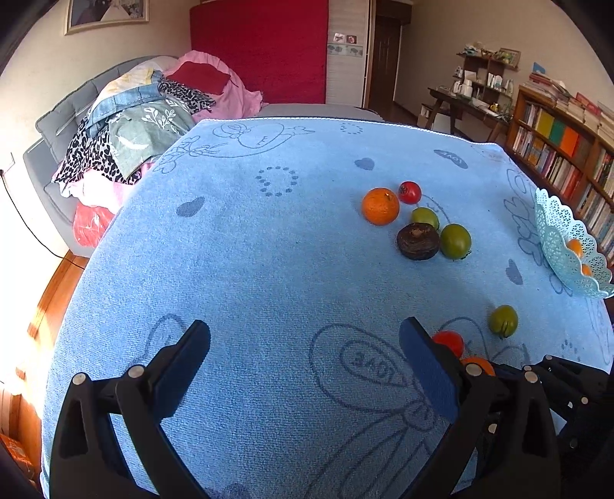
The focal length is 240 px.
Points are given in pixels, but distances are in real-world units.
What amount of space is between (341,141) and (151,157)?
70.7 cm

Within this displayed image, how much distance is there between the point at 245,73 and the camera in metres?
2.27

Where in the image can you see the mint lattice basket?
[557,230]

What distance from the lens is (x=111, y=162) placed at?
635 mm

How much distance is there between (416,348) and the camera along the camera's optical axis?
0.09 meters

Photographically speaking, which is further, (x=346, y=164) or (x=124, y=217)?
(x=346, y=164)

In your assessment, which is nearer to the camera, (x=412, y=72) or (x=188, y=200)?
(x=188, y=200)

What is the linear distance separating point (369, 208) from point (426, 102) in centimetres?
402.5

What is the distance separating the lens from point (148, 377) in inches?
2.38

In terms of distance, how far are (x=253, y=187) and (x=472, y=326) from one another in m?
0.27

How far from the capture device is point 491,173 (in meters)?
0.34

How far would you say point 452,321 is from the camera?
165mm

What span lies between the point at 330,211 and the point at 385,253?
2.84 inches

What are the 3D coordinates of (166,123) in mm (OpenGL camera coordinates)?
(-543, 512, -710)

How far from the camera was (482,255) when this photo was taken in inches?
8.37

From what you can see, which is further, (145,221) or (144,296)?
(145,221)

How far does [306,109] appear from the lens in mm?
1776

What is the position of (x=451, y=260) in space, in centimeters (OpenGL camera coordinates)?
(14.9, -0.7, -20.7)
